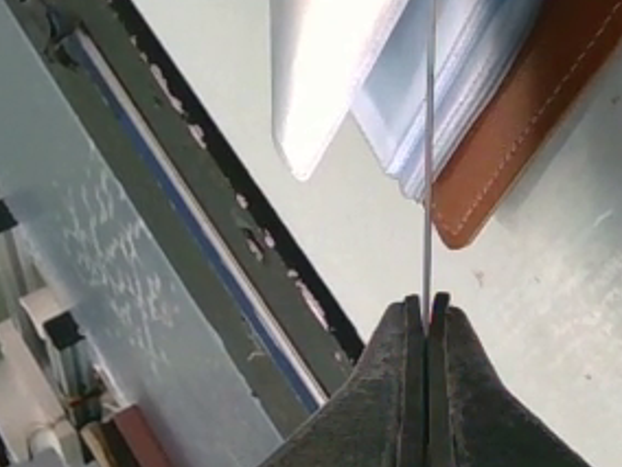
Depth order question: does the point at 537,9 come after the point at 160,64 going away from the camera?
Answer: No
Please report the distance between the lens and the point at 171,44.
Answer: Roughly 33.6 centimetres
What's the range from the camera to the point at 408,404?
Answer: Roughly 9.9 centimetres
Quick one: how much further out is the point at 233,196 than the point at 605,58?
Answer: Roughly 19.7 centimetres
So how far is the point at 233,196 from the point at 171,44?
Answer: Roughly 5.7 centimetres
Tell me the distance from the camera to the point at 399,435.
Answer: Roughly 9.1 centimetres
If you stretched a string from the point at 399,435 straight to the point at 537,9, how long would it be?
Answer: Roughly 8.7 centimetres
